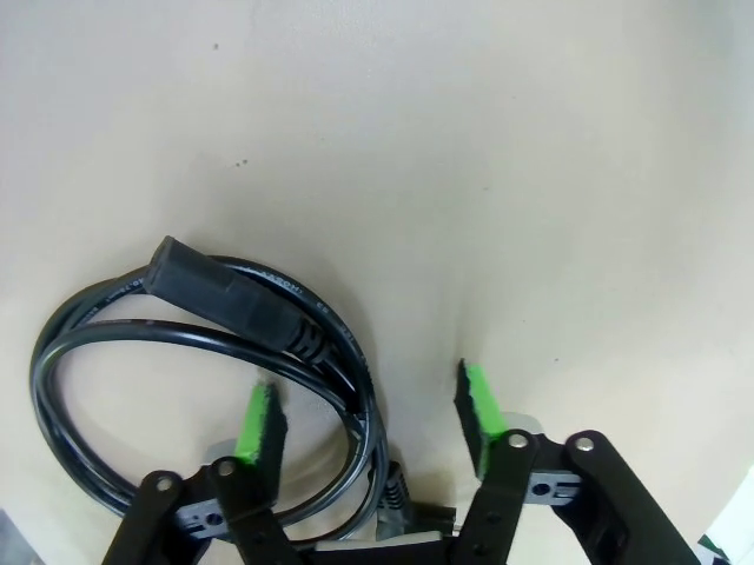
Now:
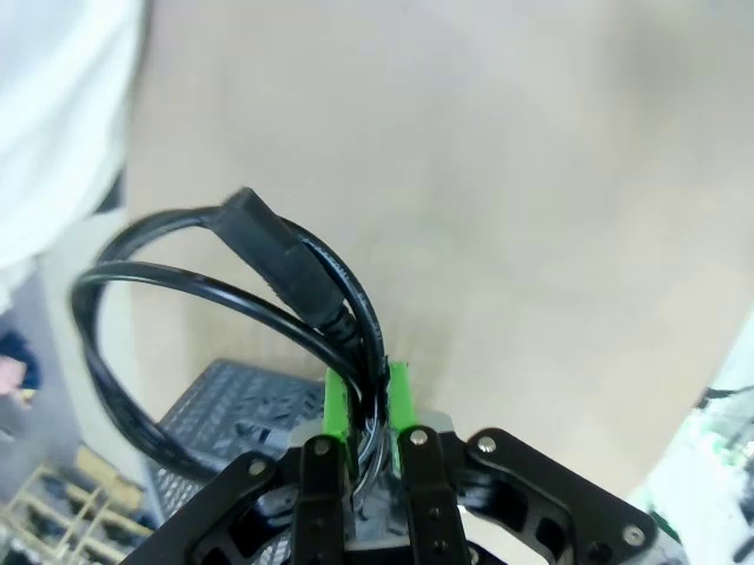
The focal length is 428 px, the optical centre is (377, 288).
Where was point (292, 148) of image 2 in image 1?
[56, 268]
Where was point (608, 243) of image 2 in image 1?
[678, 311]
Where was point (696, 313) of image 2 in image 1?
out of view
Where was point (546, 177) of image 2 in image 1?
[573, 221]
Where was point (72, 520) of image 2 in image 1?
out of view
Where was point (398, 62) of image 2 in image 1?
[204, 32]
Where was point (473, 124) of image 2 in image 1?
[401, 134]
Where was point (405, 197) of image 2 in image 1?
hidden
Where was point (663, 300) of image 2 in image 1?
[741, 363]
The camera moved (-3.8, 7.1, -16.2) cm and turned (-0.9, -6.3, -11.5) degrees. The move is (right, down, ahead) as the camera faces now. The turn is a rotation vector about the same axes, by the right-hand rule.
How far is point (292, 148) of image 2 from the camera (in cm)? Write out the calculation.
Same point in image 1: (56, 268)
Lens distortion: too large to triangulate
Depth by eye ~ 30.1 cm
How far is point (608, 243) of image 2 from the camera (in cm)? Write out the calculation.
Same point in image 1: (678, 311)
Lens distortion: too large to triangulate
Depth by eye ~ 30.3 cm
